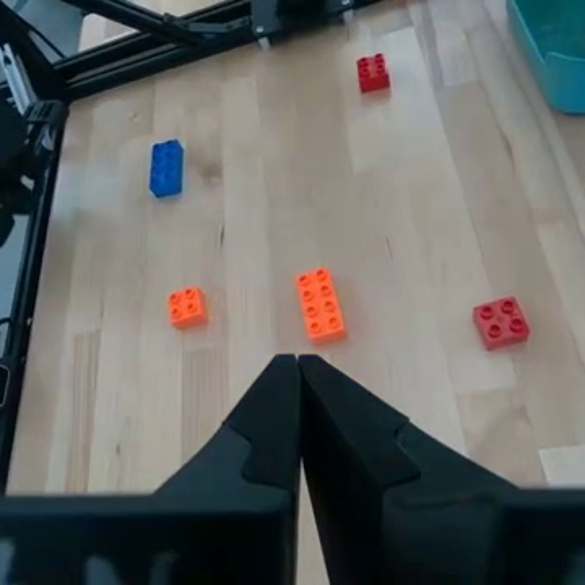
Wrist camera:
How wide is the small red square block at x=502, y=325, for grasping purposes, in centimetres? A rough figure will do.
About 4 cm, judging by the image.
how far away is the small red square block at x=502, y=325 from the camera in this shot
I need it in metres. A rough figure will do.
Close to 0.41 m.
